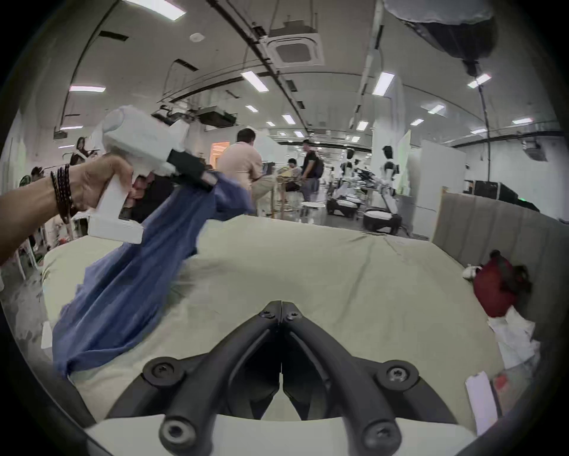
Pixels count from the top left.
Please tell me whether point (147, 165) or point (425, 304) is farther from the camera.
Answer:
point (425, 304)
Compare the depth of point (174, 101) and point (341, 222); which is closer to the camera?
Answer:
point (341, 222)
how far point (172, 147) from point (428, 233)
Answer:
3.51 m
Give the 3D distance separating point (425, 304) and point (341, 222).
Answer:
2.90 m
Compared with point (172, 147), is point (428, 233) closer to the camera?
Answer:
no
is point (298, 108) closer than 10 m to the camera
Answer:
yes
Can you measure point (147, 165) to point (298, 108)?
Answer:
7.84 m
